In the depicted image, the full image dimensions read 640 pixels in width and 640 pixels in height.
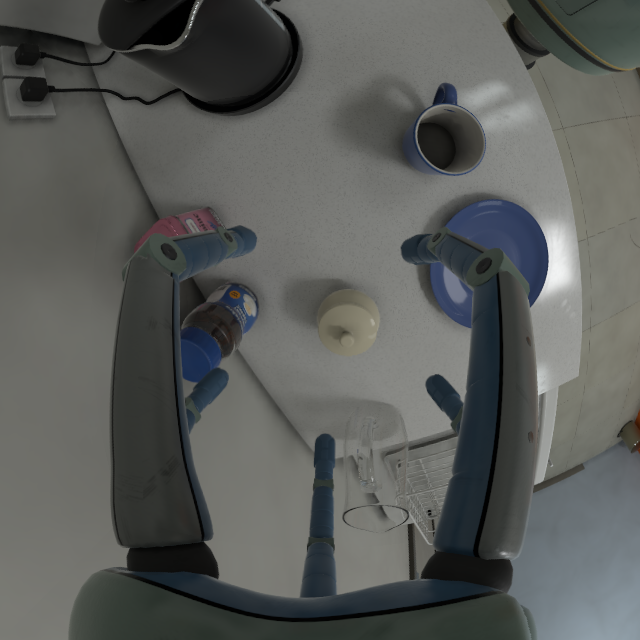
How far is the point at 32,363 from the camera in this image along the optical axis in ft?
0.569

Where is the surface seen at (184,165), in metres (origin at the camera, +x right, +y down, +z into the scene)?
(-0.204, -0.233, 0.363)

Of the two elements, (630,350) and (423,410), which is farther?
(630,350)

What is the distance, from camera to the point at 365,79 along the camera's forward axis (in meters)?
0.285

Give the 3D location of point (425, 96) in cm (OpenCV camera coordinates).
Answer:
(13.8, -29.2, 28.4)

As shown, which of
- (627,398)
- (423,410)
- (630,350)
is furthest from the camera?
(627,398)

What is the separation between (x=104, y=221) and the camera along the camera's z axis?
0.300m

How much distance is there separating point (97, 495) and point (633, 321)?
261.8 cm

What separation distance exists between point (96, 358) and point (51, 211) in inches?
7.32

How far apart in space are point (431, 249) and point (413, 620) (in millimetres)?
118

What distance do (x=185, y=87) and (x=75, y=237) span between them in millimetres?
216

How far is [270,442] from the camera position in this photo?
49.0cm

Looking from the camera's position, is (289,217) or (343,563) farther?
(343,563)

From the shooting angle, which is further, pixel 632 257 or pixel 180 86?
pixel 632 257

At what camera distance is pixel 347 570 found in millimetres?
518

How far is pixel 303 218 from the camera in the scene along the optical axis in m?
0.386

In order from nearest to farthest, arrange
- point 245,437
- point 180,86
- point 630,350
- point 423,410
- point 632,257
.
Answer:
point 180,86 < point 245,437 < point 423,410 < point 632,257 < point 630,350

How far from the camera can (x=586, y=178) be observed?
919 mm

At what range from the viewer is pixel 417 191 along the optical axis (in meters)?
0.348

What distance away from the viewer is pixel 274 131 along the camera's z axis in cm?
33.2

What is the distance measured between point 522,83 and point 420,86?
16.2 cm

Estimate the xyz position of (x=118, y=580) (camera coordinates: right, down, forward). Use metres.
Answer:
(-0.025, 0.032, 0.019)

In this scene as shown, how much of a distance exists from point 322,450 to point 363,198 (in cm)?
31.3
